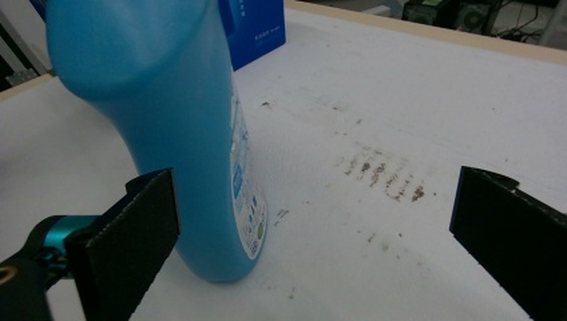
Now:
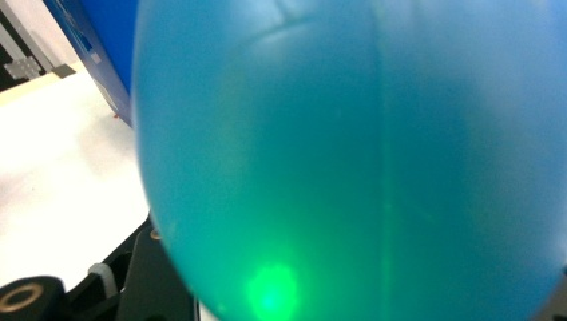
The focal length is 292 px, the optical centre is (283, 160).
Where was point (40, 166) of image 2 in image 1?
[33, 149]
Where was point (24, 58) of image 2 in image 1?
[25, 70]
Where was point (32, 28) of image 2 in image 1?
[31, 41]
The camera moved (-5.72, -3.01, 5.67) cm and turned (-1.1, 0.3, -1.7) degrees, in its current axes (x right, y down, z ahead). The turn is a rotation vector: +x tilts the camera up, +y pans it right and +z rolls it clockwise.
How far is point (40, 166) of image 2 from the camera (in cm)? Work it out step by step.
In image 1: (33, 149)
Lens distortion: small
Corrected for the turn = (33, 149) rotated by (1.1, -0.3, 1.7) degrees = (31, 136)
Shift in y = 136 - 166 = -30 px
Pixels from centre = 136 - 160 = -24 px
Depth = (focal length * move down - pixels from centre * move ahead) / shift = (292 * (-3.01) - (-24) * 5.67) / (-30) = (-878.92 - (-136.08)) / (-30) = -742.84 / (-30) = 24.8 cm
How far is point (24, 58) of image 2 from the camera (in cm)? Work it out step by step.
In image 1: (25, 70)
Lens distortion: small
Corrected for the turn = (25, 70) rotated by (1.1, -0.3, 1.7) degrees = (24, 56)
Shift in y = 56 - 58 = -2 px, too small to triangulate
Depth ~ 130.7 cm
